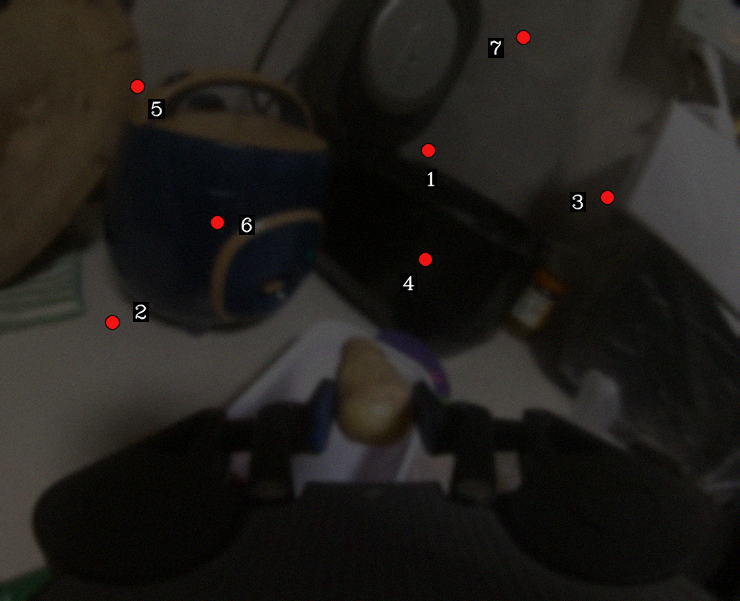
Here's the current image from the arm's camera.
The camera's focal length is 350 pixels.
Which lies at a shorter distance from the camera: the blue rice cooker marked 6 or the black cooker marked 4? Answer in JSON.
{"result": "blue rice cooker"}
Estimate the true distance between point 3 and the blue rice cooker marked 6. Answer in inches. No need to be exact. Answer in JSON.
{"result_in": 31}
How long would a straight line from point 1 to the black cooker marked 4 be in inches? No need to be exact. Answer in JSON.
{"result_in": 15}
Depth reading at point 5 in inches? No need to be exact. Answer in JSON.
{"result_in": 9}
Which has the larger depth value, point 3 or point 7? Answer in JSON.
{"result": "point 3"}
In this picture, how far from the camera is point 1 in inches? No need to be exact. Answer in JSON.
{"result_in": 25}
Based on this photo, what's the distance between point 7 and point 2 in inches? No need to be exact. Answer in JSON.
{"result_in": 30}
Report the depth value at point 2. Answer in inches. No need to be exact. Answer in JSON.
{"result_in": 10}
